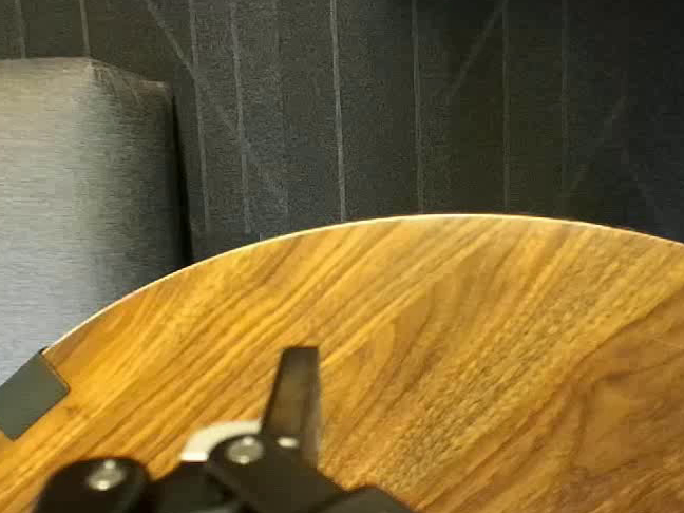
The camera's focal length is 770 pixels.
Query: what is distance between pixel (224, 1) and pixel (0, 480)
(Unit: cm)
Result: 100.9 centimeters
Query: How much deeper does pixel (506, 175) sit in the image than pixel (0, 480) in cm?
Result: 78.8 centimeters
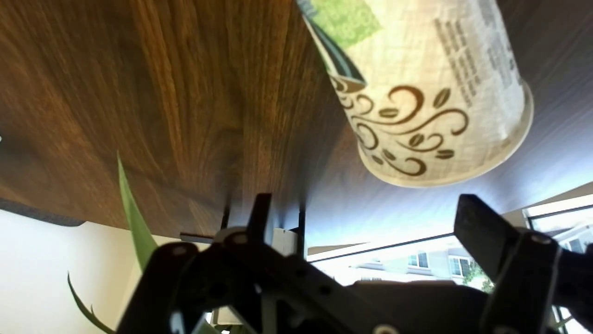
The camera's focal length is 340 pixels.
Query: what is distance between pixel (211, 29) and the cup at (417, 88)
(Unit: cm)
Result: 12.8 centimeters
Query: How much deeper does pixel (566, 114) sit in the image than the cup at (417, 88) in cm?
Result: 11.0 centimeters
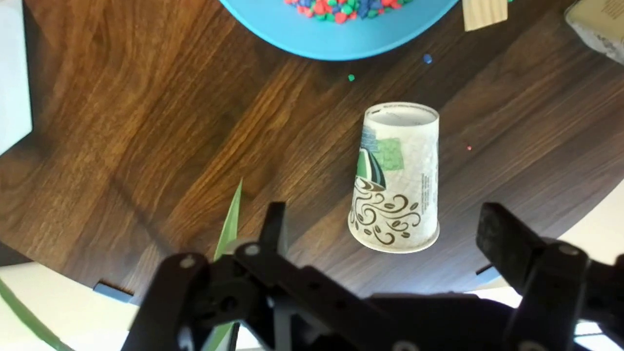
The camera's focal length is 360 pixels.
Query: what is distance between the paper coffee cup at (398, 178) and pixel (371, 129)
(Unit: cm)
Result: 4.5 centimeters
